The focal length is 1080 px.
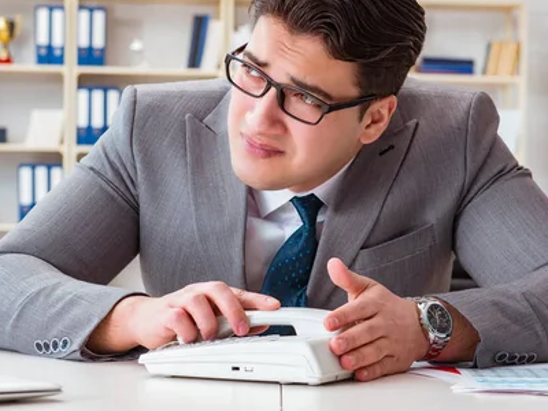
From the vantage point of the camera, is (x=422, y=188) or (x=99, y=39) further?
(x=99, y=39)

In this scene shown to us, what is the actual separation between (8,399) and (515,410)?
0.53 m

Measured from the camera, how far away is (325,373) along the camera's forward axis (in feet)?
4.17

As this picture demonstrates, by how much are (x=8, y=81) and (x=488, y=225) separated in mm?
4130

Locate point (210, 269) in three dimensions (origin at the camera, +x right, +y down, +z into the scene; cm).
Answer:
(-11, 11, 182)

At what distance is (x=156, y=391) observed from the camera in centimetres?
122

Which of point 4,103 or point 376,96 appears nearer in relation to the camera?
point 376,96

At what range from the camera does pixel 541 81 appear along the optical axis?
18.8ft

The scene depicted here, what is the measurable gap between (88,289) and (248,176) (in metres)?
0.31

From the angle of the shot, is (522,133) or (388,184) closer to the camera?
(388,184)

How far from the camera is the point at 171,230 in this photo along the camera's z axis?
1827 millimetres

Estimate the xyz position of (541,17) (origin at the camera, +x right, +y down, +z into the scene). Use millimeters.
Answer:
(1425, -1002, 5682)

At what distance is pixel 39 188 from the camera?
5.26m

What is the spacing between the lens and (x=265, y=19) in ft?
5.40

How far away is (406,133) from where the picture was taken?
1835 mm

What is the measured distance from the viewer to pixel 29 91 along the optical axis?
5493mm

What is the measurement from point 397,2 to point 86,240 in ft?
2.07

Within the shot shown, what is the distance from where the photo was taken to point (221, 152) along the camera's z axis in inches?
71.6

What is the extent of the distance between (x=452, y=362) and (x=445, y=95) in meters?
0.59

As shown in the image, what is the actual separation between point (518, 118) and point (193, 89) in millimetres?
3584

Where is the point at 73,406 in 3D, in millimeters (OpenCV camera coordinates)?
(-208, 208, 1125)
